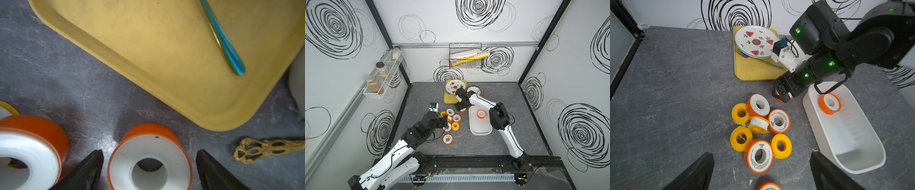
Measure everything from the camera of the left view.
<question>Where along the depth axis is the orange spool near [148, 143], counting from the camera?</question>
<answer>roughly 9.0 cm</answer>
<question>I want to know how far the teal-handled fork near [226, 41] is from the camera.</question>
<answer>roughly 9.6 cm</answer>
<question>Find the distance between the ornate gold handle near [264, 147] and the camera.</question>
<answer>roughly 10.6 cm</answer>
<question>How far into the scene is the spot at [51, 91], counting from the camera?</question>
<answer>roughly 11.1 cm</answer>
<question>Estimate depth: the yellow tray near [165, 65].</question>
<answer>roughly 10.2 cm</answer>
